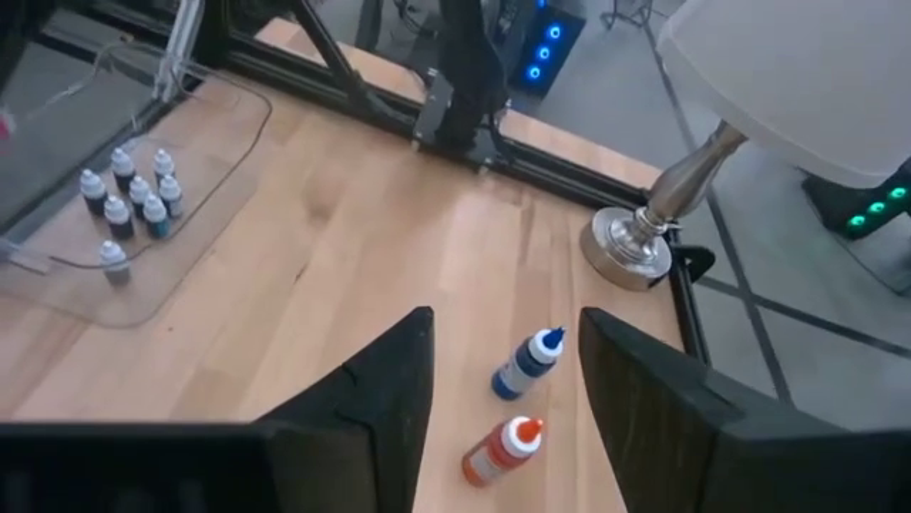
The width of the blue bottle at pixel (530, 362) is 33 mm.
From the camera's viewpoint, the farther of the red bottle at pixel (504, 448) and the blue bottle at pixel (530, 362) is the blue bottle.
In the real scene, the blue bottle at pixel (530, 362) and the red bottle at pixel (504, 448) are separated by 90 mm, point to point.
